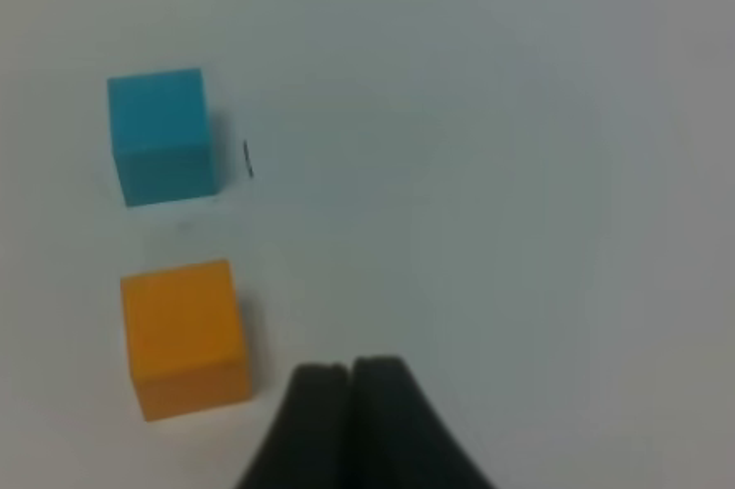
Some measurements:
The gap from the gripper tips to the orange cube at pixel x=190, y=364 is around 23.2 cm.
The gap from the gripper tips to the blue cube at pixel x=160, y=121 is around 29.8 cm.
